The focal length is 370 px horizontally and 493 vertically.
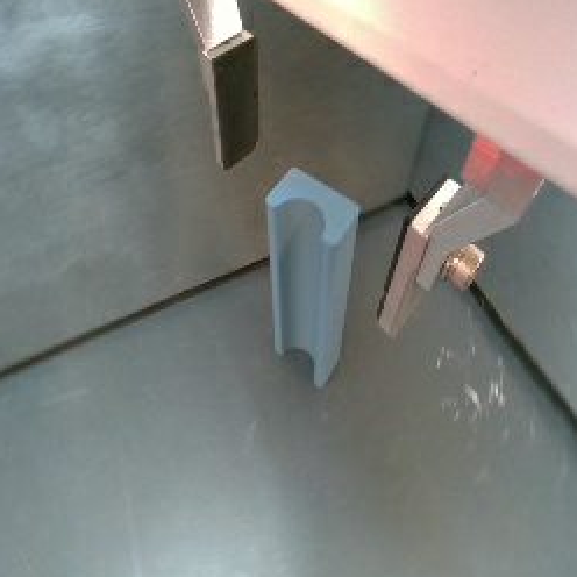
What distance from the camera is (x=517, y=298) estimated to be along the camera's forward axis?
240mm

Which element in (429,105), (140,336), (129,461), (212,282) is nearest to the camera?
(129,461)

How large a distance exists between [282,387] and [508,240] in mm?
171

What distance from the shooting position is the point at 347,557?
188 millimetres

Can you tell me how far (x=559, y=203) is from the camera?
9.21 inches

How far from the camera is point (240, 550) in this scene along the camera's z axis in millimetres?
190

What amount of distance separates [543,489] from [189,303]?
0.775ft

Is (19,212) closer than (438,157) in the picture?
Yes

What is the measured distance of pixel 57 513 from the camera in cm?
19.9

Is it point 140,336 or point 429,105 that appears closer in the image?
point 140,336

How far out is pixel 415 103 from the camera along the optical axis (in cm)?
30.0

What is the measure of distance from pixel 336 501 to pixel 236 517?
0.056 meters

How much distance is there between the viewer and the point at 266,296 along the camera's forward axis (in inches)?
10.57

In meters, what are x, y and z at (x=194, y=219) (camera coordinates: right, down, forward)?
(-0.067, -0.036, 0.258)

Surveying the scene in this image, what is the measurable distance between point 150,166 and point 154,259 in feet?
0.156

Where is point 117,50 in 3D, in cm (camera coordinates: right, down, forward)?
(-11.1, -11.6, 23.4)

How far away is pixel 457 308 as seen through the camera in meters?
0.261

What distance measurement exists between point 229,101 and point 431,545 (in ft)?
0.621

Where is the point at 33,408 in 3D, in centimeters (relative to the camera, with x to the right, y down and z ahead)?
(-16.3, 5.8, 22.9)

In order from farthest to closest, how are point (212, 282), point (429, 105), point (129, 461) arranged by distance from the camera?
point (429, 105), point (212, 282), point (129, 461)

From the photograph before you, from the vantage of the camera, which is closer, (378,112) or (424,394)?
(424,394)

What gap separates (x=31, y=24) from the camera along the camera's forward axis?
219 mm

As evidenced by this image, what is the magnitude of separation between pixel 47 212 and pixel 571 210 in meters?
0.333
